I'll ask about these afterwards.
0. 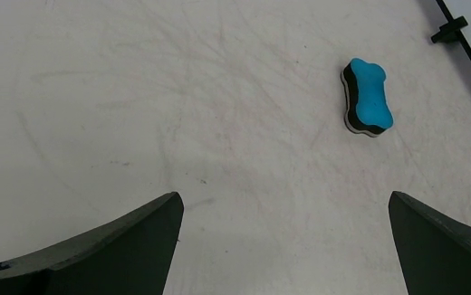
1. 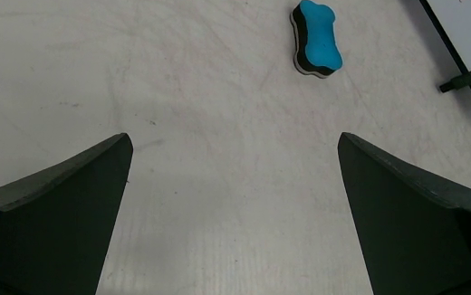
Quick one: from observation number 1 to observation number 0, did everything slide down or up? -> down
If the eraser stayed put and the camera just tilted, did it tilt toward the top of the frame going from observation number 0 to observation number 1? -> no
